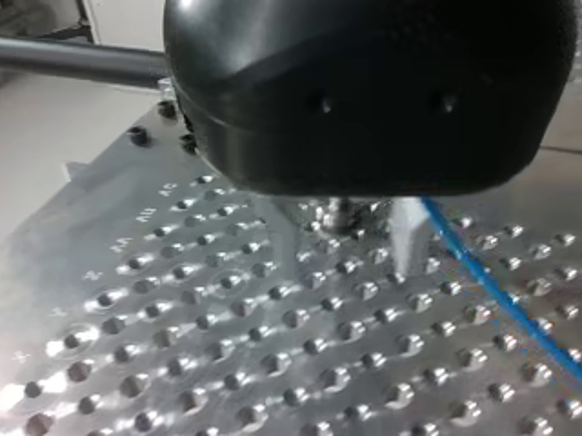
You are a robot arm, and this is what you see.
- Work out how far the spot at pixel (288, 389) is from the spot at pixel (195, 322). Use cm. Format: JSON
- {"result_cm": 4.5}
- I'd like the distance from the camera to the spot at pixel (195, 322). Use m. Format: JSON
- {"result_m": 0.200}
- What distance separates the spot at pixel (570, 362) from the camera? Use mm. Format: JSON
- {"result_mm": 175}
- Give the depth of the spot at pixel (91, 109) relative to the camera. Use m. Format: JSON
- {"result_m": 1.752}
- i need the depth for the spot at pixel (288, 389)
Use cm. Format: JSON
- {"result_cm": 17.7}
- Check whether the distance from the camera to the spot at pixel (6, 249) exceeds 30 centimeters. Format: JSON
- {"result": false}
